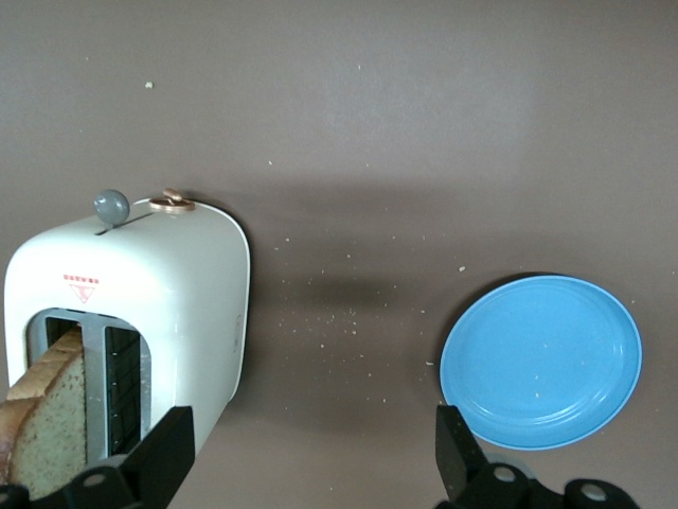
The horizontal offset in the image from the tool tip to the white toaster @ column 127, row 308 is 13.0 centimetres left.
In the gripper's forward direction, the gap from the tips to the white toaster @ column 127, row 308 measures 10.5 centimetres.
